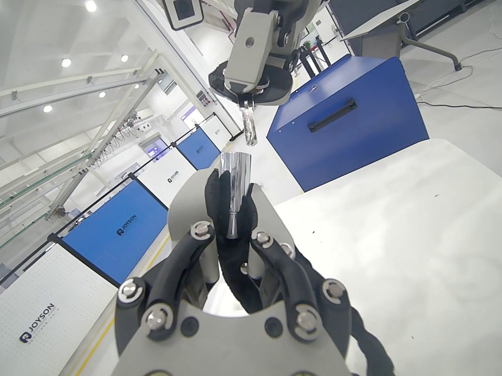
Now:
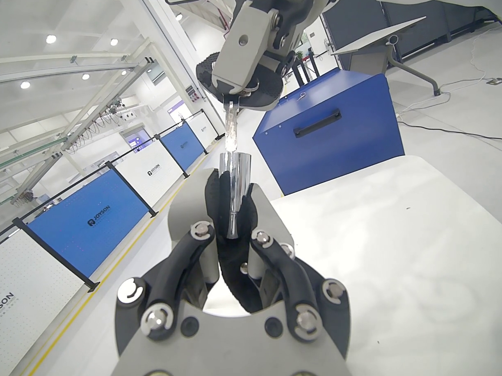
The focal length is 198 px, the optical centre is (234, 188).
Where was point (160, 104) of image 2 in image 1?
[174, 112]
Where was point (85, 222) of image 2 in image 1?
[115, 232]
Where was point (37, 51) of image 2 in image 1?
[55, 75]
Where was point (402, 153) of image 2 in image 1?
[426, 137]
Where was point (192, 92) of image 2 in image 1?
[203, 97]
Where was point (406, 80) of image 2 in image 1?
[423, 58]
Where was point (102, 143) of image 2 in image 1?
[123, 156]
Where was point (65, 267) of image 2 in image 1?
[100, 275]
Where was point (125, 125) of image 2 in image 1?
[143, 137]
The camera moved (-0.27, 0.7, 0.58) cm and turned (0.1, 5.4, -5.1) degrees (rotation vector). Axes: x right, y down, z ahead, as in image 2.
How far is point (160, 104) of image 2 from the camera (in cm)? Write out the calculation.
Same point in image 1: (174, 112)
Lens distortion: small
Without the rotation = (174, 112) rotated by (-0.1, -5.4, 5.1) degrees = (160, 104)
Disparity in x = 160 - 160 = 0 px, too small to triangulate
Depth ≈ 597.3 cm
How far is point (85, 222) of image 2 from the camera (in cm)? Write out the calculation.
Same point in image 1: (115, 232)
Lens distortion: too large to triangulate
Depth ≈ 260.3 cm
